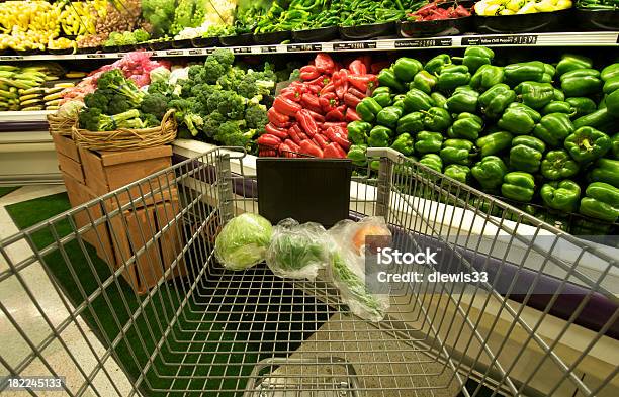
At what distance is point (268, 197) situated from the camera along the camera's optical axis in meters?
1.37

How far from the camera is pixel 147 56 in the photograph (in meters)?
3.52

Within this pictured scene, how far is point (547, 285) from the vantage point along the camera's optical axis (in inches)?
36.7

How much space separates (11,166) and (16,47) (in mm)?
1565

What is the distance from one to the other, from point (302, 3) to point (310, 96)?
124 cm

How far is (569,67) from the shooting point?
1.54 metres

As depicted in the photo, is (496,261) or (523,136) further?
(523,136)

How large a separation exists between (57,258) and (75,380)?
1305mm

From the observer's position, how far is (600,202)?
1.17 m

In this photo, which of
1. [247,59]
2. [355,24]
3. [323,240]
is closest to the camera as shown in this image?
[323,240]

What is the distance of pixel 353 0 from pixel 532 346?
276 centimetres

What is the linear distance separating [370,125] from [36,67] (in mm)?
4683

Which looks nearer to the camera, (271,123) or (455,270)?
(455,270)

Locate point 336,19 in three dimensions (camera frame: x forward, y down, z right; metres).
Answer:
(2.61, -1.36, 0.20)

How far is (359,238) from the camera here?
125cm

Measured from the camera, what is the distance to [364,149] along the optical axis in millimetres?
1877

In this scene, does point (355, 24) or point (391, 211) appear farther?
point (355, 24)

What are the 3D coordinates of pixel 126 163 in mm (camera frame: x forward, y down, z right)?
(1985, -205, -1057)

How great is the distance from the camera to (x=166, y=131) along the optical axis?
2197 millimetres

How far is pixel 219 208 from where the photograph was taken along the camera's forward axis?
141cm

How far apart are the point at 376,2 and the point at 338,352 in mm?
2657

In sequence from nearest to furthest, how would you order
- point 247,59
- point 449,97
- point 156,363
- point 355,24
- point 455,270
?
point 455,270, point 156,363, point 449,97, point 355,24, point 247,59

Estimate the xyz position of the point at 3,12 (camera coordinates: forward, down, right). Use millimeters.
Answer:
(4688, -2544, -4182)
